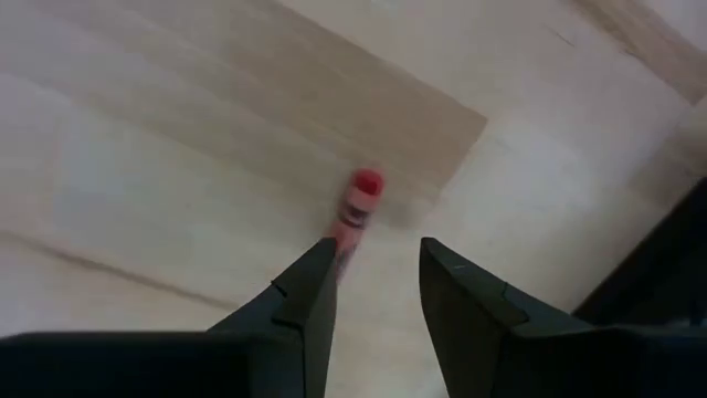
How far must the fingertips go to be at the red crayon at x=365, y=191 (inches)?
Roughly 0.8 in
